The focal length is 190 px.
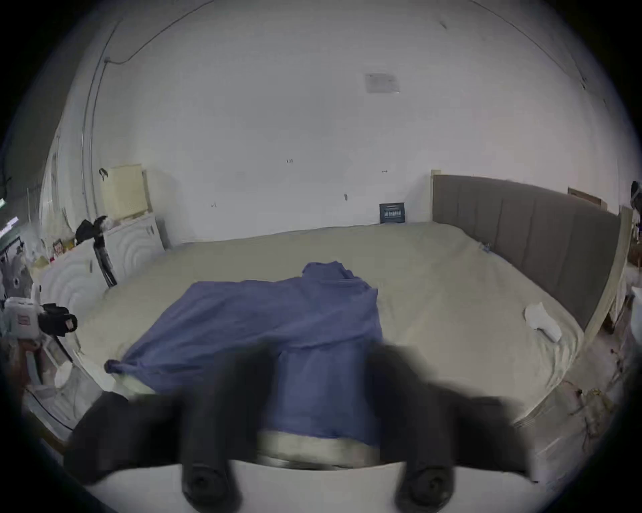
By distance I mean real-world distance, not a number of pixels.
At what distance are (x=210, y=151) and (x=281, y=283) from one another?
1222 millimetres

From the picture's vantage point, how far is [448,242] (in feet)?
2.257

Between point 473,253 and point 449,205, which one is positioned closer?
point 473,253

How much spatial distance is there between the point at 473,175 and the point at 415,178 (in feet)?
1.726

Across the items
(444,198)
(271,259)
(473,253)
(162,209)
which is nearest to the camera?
(473,253)

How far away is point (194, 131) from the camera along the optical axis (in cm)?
103.7

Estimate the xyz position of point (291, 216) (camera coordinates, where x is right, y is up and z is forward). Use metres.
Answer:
(-0.201, 0.279, 1.271)

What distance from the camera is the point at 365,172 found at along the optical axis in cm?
113.3

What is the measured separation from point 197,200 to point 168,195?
0.352m

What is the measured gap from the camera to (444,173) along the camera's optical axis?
1066 mm

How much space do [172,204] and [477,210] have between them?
207.6 cm

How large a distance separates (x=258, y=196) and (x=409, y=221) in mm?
1067

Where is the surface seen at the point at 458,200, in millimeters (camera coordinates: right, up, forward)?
(700, 289, 775)

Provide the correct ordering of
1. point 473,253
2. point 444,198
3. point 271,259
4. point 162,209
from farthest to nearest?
1. point 162,209
2. point 444,198
3. point 271,259
4. point 473,253

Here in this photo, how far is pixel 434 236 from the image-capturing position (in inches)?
30.98

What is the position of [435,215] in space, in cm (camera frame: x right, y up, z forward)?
(74.0, 26.5, 106.6)

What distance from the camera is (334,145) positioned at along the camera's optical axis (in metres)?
1.075

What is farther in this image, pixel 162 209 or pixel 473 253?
pixel 162 209

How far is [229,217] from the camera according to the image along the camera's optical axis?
1297 millimetres

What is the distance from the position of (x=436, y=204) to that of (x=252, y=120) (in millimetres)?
1340

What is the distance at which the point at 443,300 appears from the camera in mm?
415

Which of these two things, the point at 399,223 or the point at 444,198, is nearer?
the point at 444,198

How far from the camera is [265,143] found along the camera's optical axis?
3.556 ft
